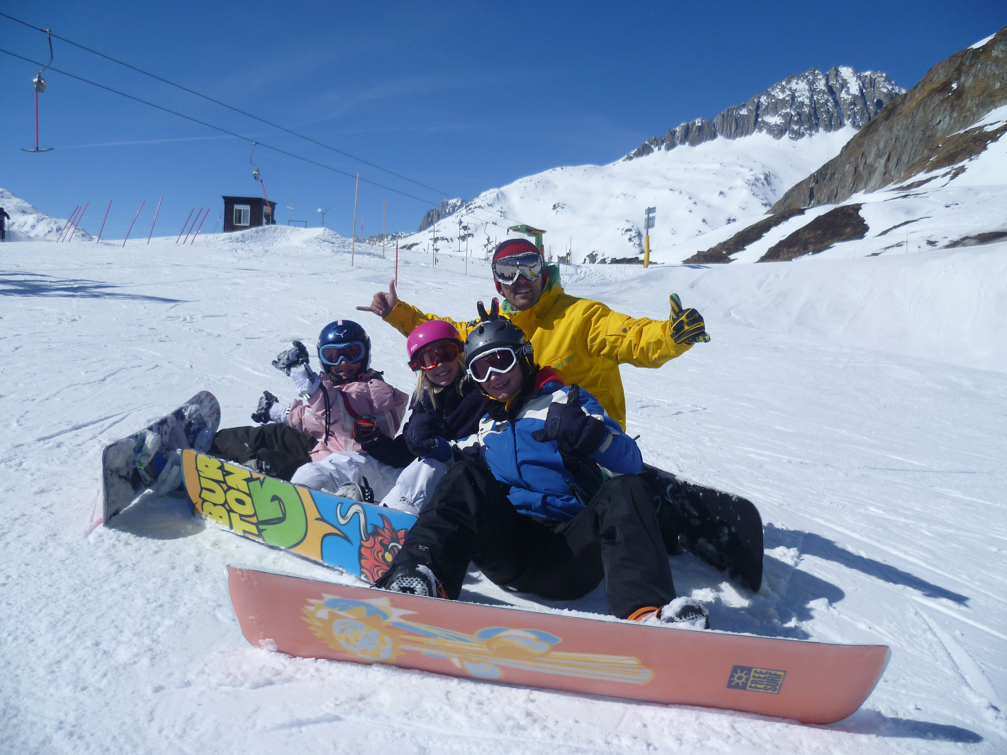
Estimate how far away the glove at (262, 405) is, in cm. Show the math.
Endpoints: (271, 393), (257, 423)
Physical size ≈ 12.5 cm
Size in the image = sqrt((271 - 257)^2 + (423 - 393)^2) = 33 px
Focal length ≈ 810 px
Distance from the camera = focal length * physical size / size in the image = 810 * 12.5 / 33 = 306.8 cm
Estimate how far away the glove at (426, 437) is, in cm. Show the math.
Endpoints: (424, 412), (424, 456)
Physical size ≈ 12.7 cm
Size in the image = 456 - 412 = 44 px
Distance from the camera = focal length * physical size / size in the image = 810 * 12.7 / 44 = 233.8 cm
